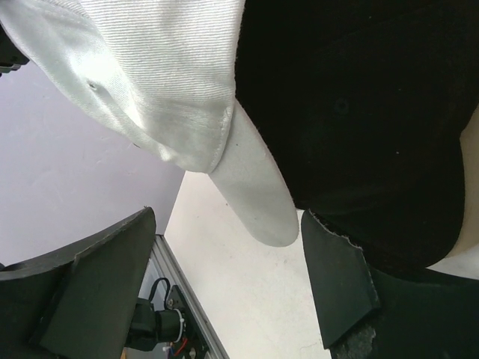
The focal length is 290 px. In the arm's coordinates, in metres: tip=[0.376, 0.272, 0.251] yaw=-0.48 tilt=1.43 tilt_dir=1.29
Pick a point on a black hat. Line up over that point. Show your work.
Black hat: at (358, 91)
Spot straight below the gripper: (285, 230)
Error right in the image ≈ 0.068 m
Error up in the image ≈ 0.048 m
Image right, in the arm's axes = (cos(yaw), sin(yaw)) = (cos(-0.48), sin(-0.48)) = (0.887, -0.462)
Image up, in the arm's axes = (-sin(yaw), cos(yaw)) = (0.462, 0.887)
Move = error right × image right + error up × image up = 0.068 × (0.887, -0.462) + 0.048 × (0.462, 0.887) = (0.082, 0.011) m
New position = tip + move = (0.376, 0.272) + (0.082, 0.011) = (0.458, 0.283) m
Length of the move = √(0.082² + 0.011²) = 0.083 m
Lined up already (within 0.02 m)? 0.083 ≥ 0.02, so no
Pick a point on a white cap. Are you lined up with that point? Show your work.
White cap: at (145, 65)
Spot straight below the gripper: (285, 230)
Error right in the image ≈ 0.033 m (as if seen from straight overhead; perspective puts the point's pixel left of the landing spot)
Error up in the image ≈ 0.039 m
Image right, in the arm's axes = (cos(yaw), sin(yaw)) = (cos(-0.48), sin(-0.48)) = (0.887, -0.462)
Image up, in the arm's axes = (-sin(yaw), cos(yaw)) = (0.462, 0.887)
Move = error right × image right + error up × image up = 0.033 × (0.887, -0.462) + 0.039 × (0.462, 0.887) = (0.047, 0.019) m
New position = tip + move = (0.376, 0.272) + (0.047, 0.019) = (0.423, 0.291) m
Length of the move = √(0.047² + 0.019²) = 0.051 m
Lined up (within 0.02 m)? 0.051 ≥ 0.02, so no
